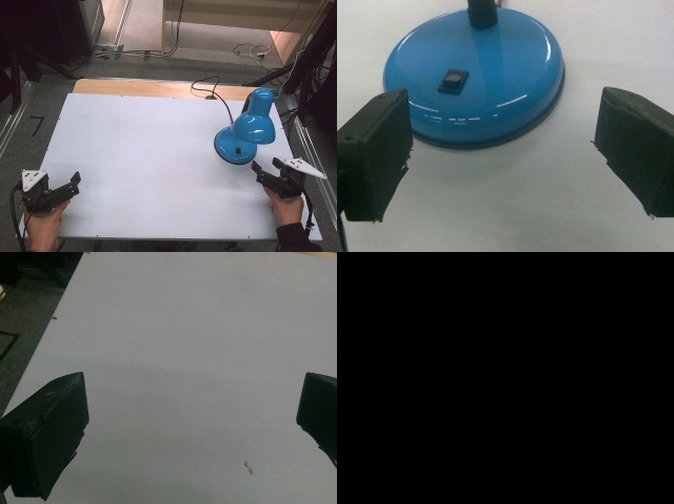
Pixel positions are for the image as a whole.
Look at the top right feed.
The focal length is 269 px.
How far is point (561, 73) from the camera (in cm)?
19.2
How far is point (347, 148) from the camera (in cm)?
6.6
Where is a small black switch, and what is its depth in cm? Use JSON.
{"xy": [452, 80], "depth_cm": 18.1}
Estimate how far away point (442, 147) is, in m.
0.181
